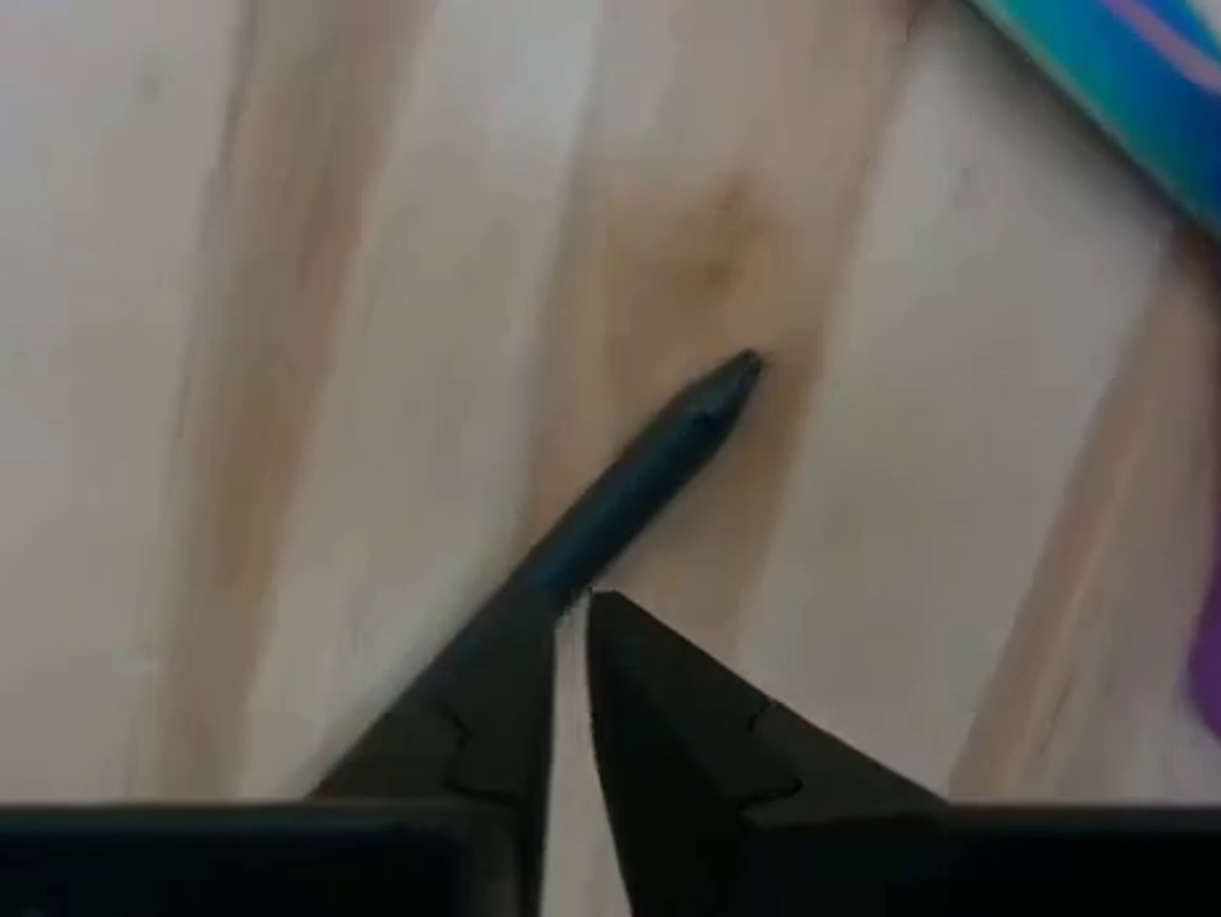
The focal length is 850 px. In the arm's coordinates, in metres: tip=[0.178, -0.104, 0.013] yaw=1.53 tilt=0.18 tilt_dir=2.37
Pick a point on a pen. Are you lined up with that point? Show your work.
Pen: pixel (658, 472)
Where the gripper would land: (549, 584)
Gap right in the picture ≈ 0.014 m
Gap up in the picture ≈ 0.018 m
Picture right, in the arm's axes = (cos(yaw), sin(yaw)) = (cos(1.53), sin(1.53)) = (0.041, 0.999)
Picture up, in the arm's axes = (-sin(yaw), cos(yaw)) = (-0.999, 0.041)
Move = gap right · picture right + gap up · picture up = 0.014 · (0.041, 0.999) + 0.018 · (-0.999, 0.041) = (-0.017, 0.015) m
Goal = tip + move = (0.178, -0.104) + (-0.017, 0.015) = (0.161, -0.089) m
Distance to move = √((-0.017)² + 0.015²) = 0.023 m
Lined up (within 0.02 m)? 0.023 ≥ 0.02, so no
